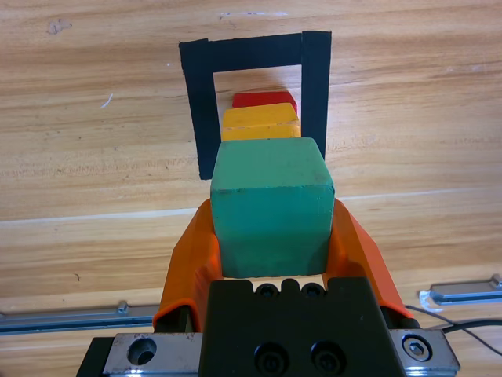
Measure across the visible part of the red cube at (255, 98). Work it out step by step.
Physical span ≈ 4.4 cm
Edges: (233, 97), (295, 101)
Apparent span = √((295 - 233)² + (101 - 97)²) = 62 px
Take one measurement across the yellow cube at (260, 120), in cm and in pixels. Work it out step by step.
Physical span ≈ 3.9 cm
Edges: (222, 123), (297, 119)
Apparent span = √((297 - 222)² + (123 - 119)²) = 75 px
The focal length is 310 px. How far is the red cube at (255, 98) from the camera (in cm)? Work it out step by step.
Depth = focal length · physical span / apparent span = 310 · 4.4 / 62 = 22.0 cm
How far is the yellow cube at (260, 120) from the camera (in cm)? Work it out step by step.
Depth = focal length · physical span / apparent span = 310 · 3.9 / 75 = 16.1 cm
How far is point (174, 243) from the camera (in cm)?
28.7
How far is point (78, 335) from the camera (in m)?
0.346
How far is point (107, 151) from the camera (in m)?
0.242
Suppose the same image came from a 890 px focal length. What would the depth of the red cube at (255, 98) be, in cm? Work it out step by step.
Depth = focal length · physical span / apparent span = 890 · 4.4 / 62 = 63.2 cm
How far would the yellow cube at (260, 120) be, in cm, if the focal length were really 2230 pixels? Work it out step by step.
Depth = focal length · physical span / apparent span = 2230 · 3.9 / 75 = 116.0 cm
